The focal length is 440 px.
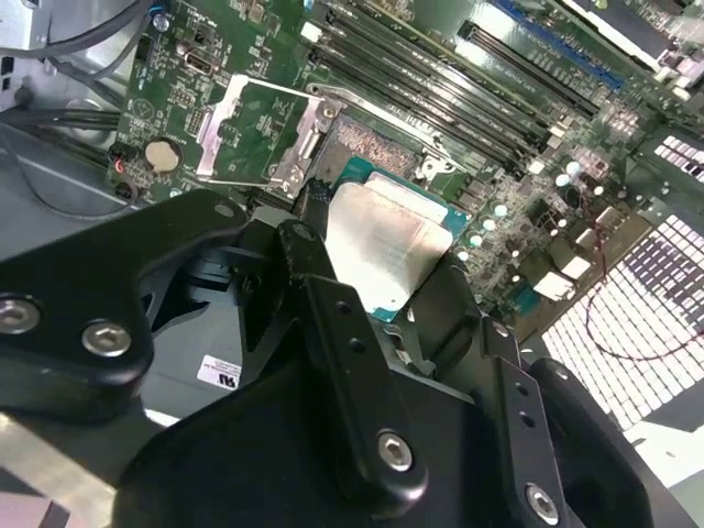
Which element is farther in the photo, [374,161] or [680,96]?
[374,161]

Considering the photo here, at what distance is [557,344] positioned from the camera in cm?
28.9

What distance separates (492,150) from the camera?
26.6 cm

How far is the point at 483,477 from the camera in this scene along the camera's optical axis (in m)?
0.07

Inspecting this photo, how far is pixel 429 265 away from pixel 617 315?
172 millimetres

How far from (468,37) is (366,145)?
0.261 ft

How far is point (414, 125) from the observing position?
26.0cm

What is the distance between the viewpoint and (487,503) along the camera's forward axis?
6.9 cm

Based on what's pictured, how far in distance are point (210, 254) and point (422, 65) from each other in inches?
7.53

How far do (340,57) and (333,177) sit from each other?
0.228 feet

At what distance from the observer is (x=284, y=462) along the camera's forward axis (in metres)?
0.06

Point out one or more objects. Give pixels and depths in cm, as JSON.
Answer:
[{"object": "cpu cover", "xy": [254, 132], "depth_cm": 26.5}]

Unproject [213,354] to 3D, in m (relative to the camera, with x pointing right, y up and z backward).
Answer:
(-0.072, -0.049, -0.231)

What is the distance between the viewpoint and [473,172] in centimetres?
27.7

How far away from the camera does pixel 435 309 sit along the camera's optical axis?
0.14 metres

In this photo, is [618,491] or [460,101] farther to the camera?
[460,101]

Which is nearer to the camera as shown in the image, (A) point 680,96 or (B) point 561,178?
(A) point 680,96

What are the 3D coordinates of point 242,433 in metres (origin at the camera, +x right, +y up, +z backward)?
(-0.015, -0.024, -0.061)
